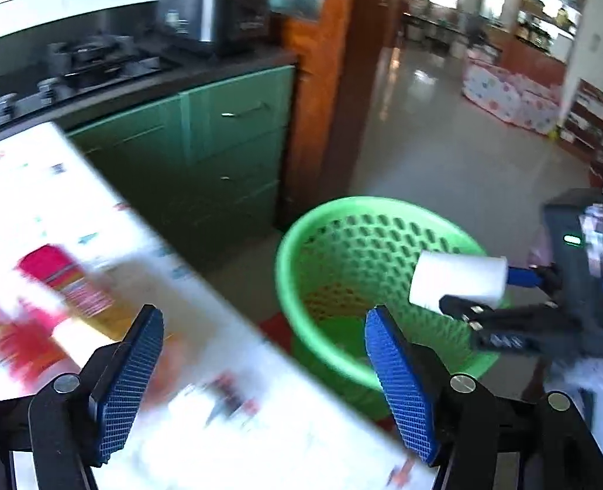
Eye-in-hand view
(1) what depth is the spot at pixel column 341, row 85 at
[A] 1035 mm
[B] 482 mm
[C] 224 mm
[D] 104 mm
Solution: A
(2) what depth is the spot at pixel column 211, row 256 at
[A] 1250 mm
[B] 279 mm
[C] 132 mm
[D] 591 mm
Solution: A
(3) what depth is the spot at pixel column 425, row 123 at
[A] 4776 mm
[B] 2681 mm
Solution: B
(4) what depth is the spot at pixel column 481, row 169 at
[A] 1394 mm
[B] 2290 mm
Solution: B
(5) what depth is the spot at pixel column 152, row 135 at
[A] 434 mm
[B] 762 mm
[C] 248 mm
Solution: B
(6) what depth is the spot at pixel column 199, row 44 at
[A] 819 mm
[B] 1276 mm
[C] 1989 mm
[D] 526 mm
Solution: A
